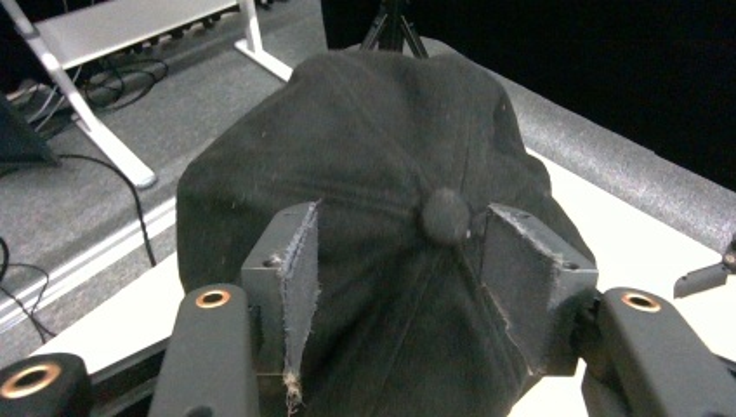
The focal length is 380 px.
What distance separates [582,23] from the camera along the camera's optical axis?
1.206m

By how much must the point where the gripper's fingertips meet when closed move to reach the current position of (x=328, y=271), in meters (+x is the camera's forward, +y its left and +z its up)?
(0.032, 0.025, -0.017)

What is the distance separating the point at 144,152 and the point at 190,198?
4.713 ft

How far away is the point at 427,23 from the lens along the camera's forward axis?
1.631 meters

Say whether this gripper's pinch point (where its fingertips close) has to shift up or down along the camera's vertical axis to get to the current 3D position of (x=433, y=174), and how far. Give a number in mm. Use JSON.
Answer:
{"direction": "up", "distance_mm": 20}

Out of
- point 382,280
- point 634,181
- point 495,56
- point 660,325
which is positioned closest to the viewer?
point 660,325

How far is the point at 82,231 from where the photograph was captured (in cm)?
117.1

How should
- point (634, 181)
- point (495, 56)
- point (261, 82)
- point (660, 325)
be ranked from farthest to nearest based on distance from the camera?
point (261, 82), point (495, 56), point (634, 181), point (660, 325)

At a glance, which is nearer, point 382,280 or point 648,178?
point 382,280

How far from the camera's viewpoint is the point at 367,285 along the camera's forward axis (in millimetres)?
145

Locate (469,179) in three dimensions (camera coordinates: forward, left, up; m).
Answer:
(0.139, -0.037, 0.011)

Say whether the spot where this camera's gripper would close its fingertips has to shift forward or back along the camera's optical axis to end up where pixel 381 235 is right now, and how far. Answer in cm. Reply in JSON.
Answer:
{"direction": "forward", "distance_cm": 2.6}

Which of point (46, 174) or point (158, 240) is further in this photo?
point (46, 174)

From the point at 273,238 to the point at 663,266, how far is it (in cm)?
49.8

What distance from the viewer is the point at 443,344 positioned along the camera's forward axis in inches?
5.55

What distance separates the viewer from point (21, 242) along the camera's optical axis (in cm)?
114.3

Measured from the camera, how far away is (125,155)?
4.290 feet

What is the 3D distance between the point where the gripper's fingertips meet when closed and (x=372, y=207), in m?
0.028

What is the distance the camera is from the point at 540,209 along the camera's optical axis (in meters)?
0.146

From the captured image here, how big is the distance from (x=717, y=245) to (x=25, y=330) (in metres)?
1.962

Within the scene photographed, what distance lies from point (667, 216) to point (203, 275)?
1.433m

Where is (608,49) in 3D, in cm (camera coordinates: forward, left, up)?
(119.9, -77.0, 51.1)

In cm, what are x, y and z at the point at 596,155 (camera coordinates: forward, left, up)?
(132.3, -80.5, 18.8)

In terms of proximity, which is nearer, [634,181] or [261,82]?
[634,181]

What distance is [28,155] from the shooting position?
114.9cm

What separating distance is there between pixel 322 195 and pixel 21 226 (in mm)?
1490

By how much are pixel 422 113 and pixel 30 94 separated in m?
2.032
